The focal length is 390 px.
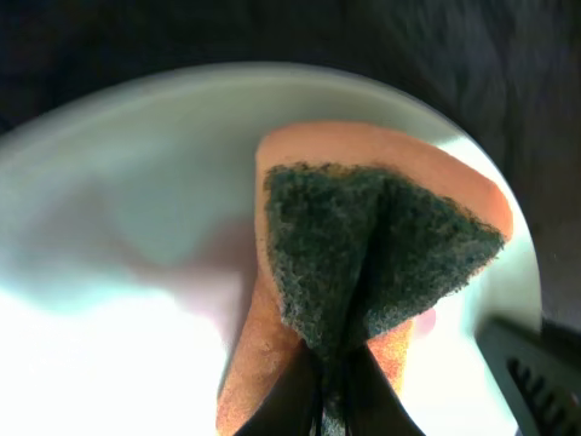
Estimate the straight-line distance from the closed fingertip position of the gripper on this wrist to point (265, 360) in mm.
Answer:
18

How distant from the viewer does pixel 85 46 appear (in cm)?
8.8

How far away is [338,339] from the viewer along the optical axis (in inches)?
3.37

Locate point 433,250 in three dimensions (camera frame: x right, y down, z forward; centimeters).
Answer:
(3.0, 0.7, 8.0)

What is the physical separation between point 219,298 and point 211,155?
38 mm

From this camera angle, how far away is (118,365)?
0.360 ft

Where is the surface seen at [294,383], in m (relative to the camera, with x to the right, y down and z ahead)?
(0.001, 0.029, 0.069)

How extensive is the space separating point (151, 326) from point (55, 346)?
2.4cm

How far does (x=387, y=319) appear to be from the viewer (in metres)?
0.085

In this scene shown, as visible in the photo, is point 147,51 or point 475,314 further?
point 475,314

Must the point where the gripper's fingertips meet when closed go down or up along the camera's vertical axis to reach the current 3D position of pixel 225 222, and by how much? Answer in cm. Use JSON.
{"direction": "up", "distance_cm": 3.3}

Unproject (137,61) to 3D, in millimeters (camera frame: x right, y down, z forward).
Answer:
(-34, -35, 92)

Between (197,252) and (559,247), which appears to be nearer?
(197,252)

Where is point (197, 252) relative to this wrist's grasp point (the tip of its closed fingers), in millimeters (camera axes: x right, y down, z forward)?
(-32, -25, 8)

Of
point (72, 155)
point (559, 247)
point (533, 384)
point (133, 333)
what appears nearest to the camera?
point (72, 155)

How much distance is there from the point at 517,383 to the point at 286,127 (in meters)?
0.119

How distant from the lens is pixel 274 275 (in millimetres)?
88

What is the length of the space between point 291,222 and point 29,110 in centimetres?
6.0

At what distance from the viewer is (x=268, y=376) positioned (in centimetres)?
10.5

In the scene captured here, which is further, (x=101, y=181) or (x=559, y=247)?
(x=559, y=247)

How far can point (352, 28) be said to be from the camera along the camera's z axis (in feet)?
0.341

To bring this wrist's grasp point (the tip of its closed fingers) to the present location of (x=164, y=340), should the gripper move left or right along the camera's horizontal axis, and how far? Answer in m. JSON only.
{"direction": "left", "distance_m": 0.043}

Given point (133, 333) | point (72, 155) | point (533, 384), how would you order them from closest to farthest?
point (72, 155)
point (133, 333)
point (533, 384)

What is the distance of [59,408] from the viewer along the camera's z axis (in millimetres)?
110

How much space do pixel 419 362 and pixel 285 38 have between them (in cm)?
11.4

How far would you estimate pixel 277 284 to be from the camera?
0.088 metres
